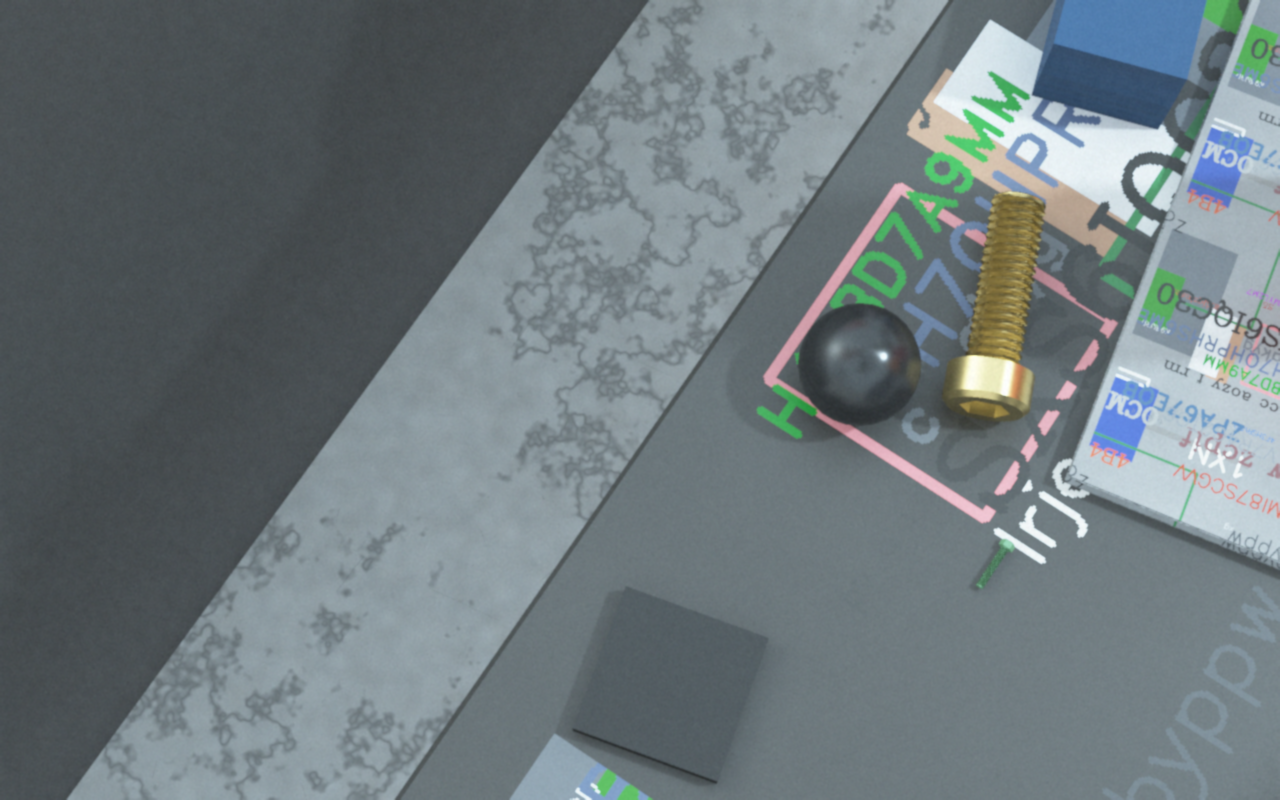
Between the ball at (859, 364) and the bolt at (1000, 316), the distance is 2.3 inches.
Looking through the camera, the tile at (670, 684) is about 34.7 inches away.
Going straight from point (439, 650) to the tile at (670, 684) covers 32.0 inches.
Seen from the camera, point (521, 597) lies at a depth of 66.5 inches.
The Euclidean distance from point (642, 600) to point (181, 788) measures 33.0 inches.
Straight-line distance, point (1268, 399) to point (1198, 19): 5.3 inches.
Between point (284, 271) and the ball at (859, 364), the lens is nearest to the ball at (859, 364).
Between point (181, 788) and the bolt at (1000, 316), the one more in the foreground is the bolt at (1000, 316).
